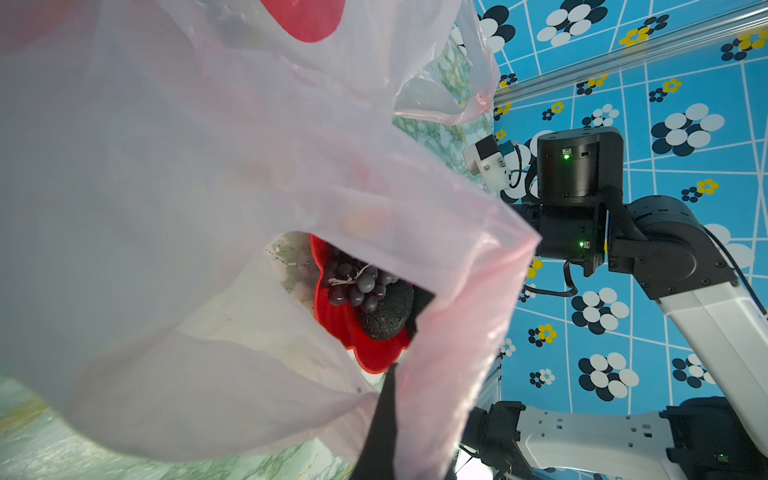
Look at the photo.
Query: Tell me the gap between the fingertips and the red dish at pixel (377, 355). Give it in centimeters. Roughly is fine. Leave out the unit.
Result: 24
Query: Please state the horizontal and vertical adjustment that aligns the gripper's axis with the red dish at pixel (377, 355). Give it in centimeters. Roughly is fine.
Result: left by 2, down by 18
